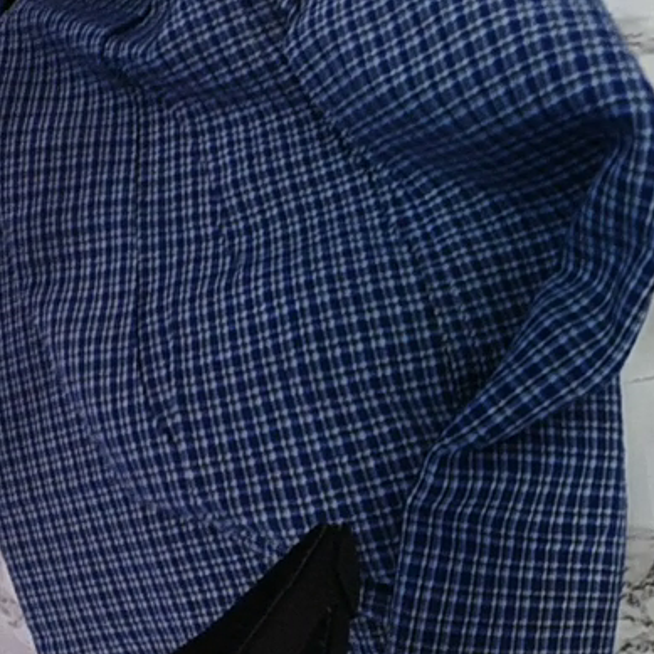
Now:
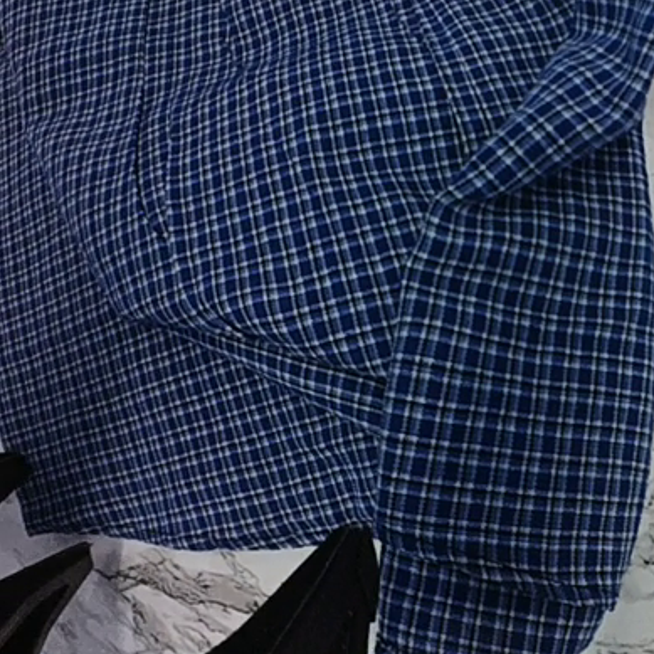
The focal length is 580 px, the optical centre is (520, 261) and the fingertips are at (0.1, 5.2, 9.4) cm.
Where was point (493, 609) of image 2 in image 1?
out of view
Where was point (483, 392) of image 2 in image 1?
[475, 606]
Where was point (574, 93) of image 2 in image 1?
[559, 353]
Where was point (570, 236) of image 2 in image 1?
[550, 467]
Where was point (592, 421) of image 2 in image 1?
[566, 621]
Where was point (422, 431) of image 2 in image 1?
[425, 639]
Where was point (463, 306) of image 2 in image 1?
[456, 534]
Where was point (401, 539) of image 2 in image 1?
out of view
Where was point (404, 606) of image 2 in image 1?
out of view
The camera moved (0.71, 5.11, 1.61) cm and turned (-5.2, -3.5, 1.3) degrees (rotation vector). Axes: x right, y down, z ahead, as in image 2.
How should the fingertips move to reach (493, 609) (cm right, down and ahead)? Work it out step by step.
Match in image 1: out of view, so can't triangulate
Depth by eye: about 11.5 cm
Right of the camera: about -0.6 cm
Down from the camera: about 7.9 cm
From the fingertips = (right, down, depth) - fingertips = (-0.6, 7.9, 11.5) - (0.1, 5.2, 9.4) = (-0.7, 2.7, 2.1) cm
Between the fingers? no
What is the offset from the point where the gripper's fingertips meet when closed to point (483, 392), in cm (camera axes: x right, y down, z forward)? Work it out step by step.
Match in image 1: (475, 606)
Lens distortion: too large to triangulate
Depth by eye: about 12.9 cm
Right of the camera = (x - centre x) * depth / focal length = (483 - 520) * 12.9 / 580 = -0.8 cm
Down from the camera = (y - centre y) * depth / focal length = (392 - 261) * 12.9 / 580 = 2.9 cm
From the fingertips = (right, down, depth) - fingertips = (-0.8, 2.9, 12.9) - (0.1, 5.2, 9.4) = (-0.9, -2.3, 3.5) cm
Between the fingers? no
